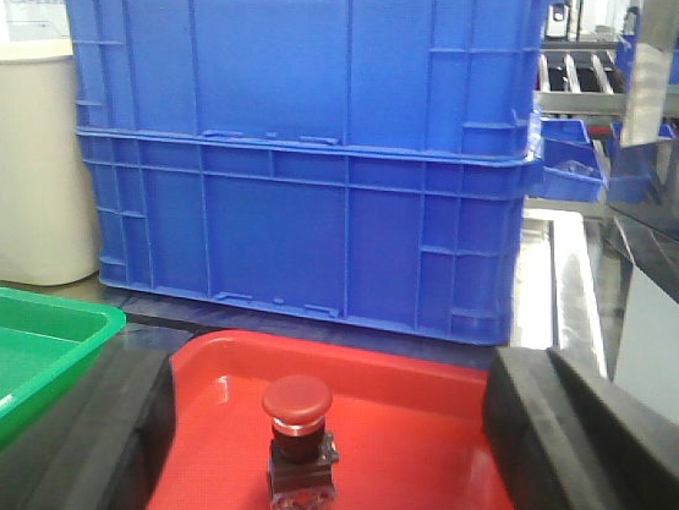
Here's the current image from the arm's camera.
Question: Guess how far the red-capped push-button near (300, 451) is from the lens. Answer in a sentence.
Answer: That's 32.6 centimeters.

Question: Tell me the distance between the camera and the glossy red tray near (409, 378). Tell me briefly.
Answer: About 43.3 centimeters from the camera.

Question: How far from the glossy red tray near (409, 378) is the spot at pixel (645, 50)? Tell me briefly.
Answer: roughly 49.8 centimeters

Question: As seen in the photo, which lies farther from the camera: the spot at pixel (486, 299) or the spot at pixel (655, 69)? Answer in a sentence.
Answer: The spot at pixel (655, 69) is further.

